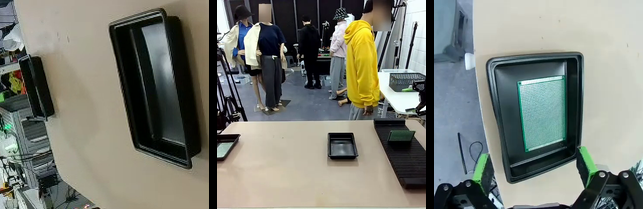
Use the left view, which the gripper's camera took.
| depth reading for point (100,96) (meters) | 0.687 |
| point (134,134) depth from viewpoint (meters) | 0.538 |
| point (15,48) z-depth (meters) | 2.312 |
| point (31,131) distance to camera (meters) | 2.801 |
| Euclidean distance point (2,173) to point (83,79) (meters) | 2.643 |
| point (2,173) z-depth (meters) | 3.135 |
